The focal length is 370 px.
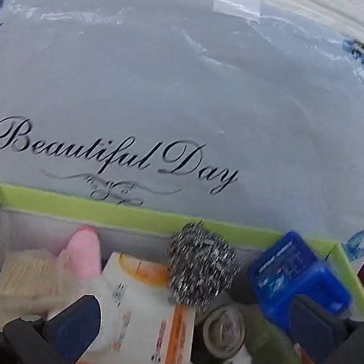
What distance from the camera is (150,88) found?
22.3 centimetres

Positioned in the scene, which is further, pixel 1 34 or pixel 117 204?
pixel 117 204

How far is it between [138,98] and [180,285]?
118 millimetres

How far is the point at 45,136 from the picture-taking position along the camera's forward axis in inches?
9.11

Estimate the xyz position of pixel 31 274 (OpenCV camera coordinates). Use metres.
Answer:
(-0.093, 0.055, 0.207)

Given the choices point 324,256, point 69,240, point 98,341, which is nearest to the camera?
point 98,341

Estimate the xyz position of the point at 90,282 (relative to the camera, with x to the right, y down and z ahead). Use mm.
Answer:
(-56, 60, 212)

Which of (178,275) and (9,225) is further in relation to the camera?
(9,225)

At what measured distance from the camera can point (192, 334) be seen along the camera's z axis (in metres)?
0.199

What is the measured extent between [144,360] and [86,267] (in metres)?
0.078

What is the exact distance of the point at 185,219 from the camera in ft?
0.873

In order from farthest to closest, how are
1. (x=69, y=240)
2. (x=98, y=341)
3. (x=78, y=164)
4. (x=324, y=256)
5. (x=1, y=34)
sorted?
(x=324, y=256), (x=69, y=240), (x=78, y=164), (x=1, y=34), (x=98, y=341)

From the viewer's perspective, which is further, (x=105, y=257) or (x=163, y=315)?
(x=105, y=257)

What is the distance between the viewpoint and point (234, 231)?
0.902ft

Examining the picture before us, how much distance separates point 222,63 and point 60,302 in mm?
171

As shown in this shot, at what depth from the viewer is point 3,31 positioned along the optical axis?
7.64 inches

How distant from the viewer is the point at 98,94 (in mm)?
222

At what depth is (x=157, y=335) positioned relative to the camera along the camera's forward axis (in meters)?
0.190

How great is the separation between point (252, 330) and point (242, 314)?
0.071 ft

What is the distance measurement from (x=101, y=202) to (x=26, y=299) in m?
0.090

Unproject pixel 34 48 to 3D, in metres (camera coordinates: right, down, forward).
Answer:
(-0.090, -0.083, 0.202)

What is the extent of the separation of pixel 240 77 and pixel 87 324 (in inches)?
6.74

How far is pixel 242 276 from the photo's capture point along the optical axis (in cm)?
28.5
